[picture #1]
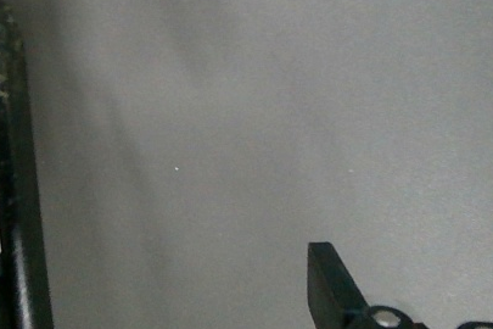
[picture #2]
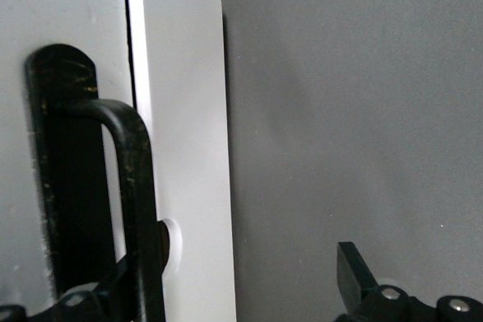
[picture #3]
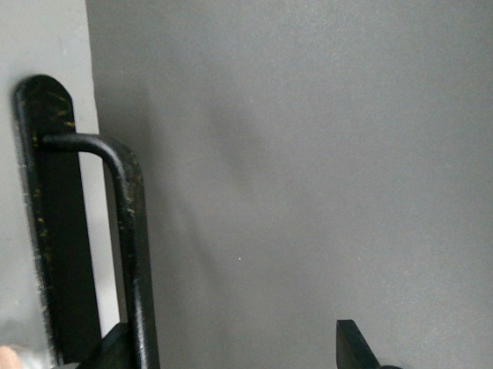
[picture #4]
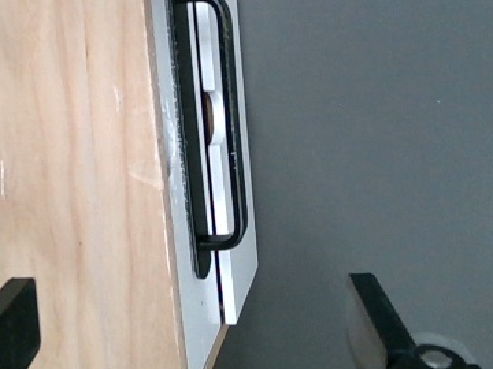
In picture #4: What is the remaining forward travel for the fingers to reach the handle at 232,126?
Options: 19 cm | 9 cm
19 cm
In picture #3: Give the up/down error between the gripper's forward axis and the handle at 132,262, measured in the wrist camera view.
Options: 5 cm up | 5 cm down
5 cm up
